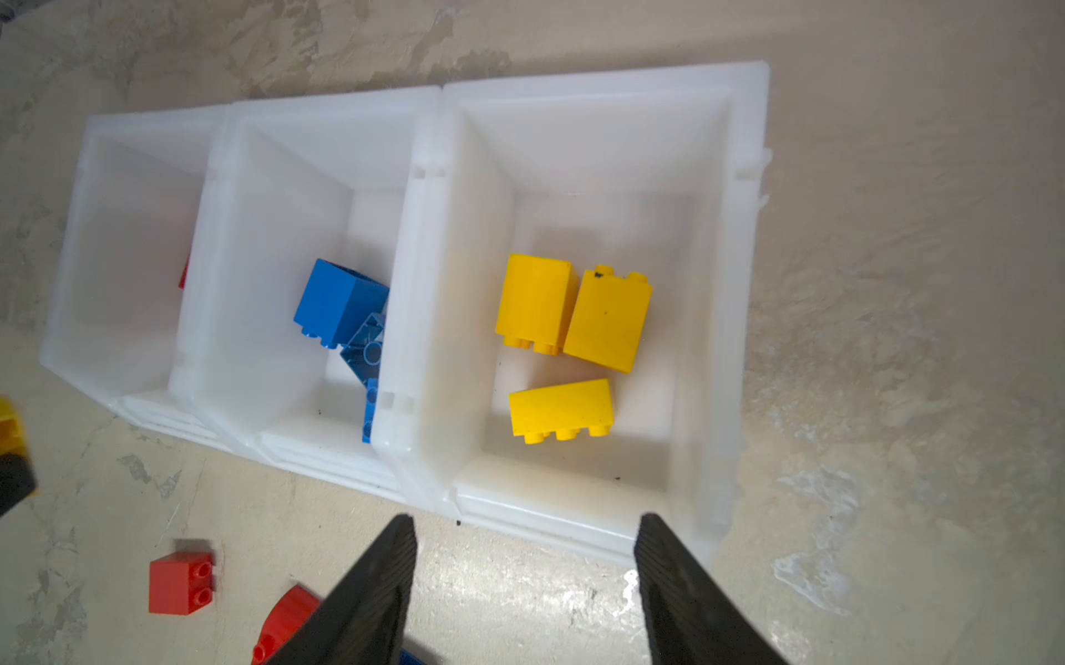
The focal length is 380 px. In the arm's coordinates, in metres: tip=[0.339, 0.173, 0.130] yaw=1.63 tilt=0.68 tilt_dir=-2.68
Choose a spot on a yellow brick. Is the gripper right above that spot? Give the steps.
Yellow brick: at (559, 409)
Spot straight below the gripper: (584, 460)
Error right in the image ≈ -0.006 m
Error up in the image ≈ 0.026 m
Image right, in the arm's axes = (cos(yaw), sin(yaw)) = (cos(1.63), sin(1.63)) = (-0.059, 0.998)
Image up, in the arm's axes = (-sin(yaw), cos(yaw)) = (-0.998, -0.059)
Move = error right × image right + error up × image up = -0.006 × (-0.059, 0.998) + 0.026 × (-0.998, -0.059) = (-0.026, -0.008) m
Target = tip + move = (0.339, 0.173) + (-0.026, -0.008) = (0.313, 0.165) m
Distance to move = √((-0.026)² + (-0.008)²) = 0.027 m
Lined up (within 0.02 m)? 0.027 ≥ 0.02, so no
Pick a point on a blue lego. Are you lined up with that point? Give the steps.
Blue lego: at (345, 296)
Spot straight below the gripper: (584, 460)
Error right in the image ≈ -0.130 m
Error up in the image ≈ 0.084 m
Image right, in the arm's axes = (cos(yaw), sin(yaw)) = (cos(1.63), sin(1.63)) = (-0.059, 0.998)
Image up, in the arm's axes = (-sin(yaw), cos(yaw)) = (-0.998, -0.059)
Move = error right × image right + error up × image up = -0.130 × (-0.059, 0.998) + 0.084 × (-0.998, -0.059) = (-0.076, -0.135) m
Target = tip + move = (0.339, 0.173) + (-0.076, -0.135) = (0.263, 0.038) m
Distance to move = √((-0.076)² + (-0.135)²) = 0.155 m
Lined up (within 0.02 m)? 0.155 ≥ 0.02, so no
